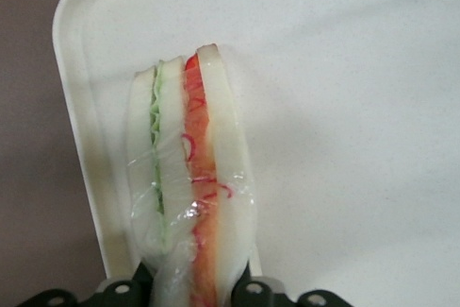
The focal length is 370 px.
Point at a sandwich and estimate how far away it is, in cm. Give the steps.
Pixel: (189, 195)
Edge pixels: (131, 213), (253, 199)
Size in pixels = √((253 − 131)² + (213 − 199)²) = 123 px
Physical size ≈ 4.6 cm
Distance from the camera = focal length × physical size / size in pixels = 370 × 4.6 / 123 = 13.8 cm
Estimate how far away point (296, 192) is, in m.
0.205
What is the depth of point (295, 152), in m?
0.202
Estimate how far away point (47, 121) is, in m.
0.206
